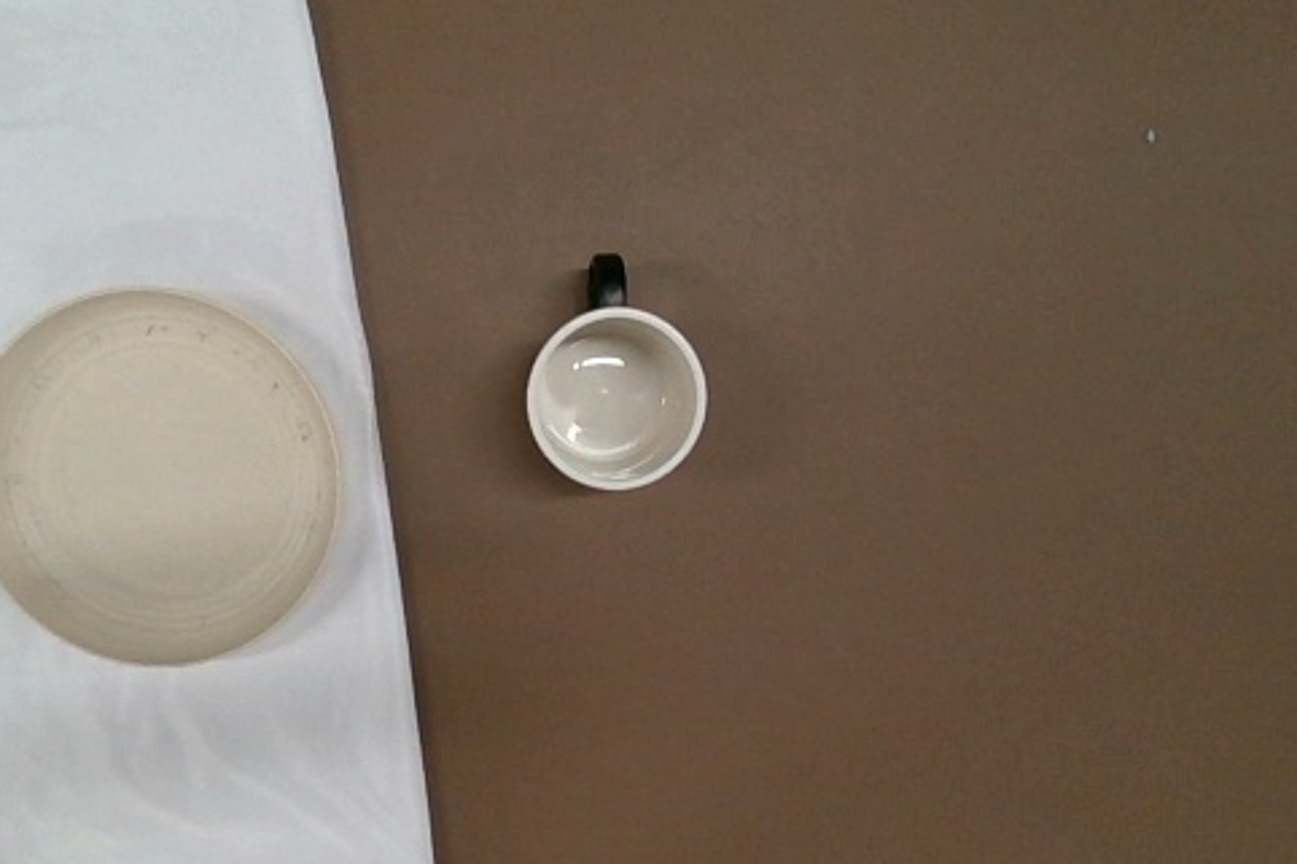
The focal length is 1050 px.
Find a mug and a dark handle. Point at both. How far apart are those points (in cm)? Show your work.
Mug: pixel (617, 394), depth: about 62.7 cm
Dark handle: pixel (604, 286), depth: about 58.3 cm
Offset in the image plane: about 5.6 cm
Depth offset = 62.7 - 58.3 = 4.4 cm
Distance = sqrt(offset in the image plane^2 + depth offset^2) = sqrt(5.6^2 + 4.4^2) = 7.1 cm
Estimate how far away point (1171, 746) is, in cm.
66.9
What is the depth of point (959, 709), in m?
0.665
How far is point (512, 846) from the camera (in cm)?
68.2
